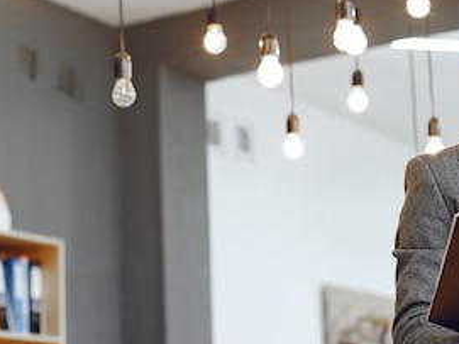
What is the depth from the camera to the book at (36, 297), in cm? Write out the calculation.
Opposite edges: (36, 262), (36, 334)
Physical size across the line of sight ≈ 26.6 cm
Size in the image = 334 - 262 = 72 px
Focal length ≈ 1390 px
Distance from the camera = focal length · physical size / size in the image = 1390 · 26.6 / 72 = 513.5 cm
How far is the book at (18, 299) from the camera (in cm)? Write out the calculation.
Opposite edges: (16, 256), (17, 332)
Physical size across the line of sight ≈ 27.7 cm
Size in the image = √((17 - 16)² + (332 - 256)²) = 76 px
Distance from the camera = focal length · physical size / size in the image = 1390 · 27.7 / 76 = 506.6 cm
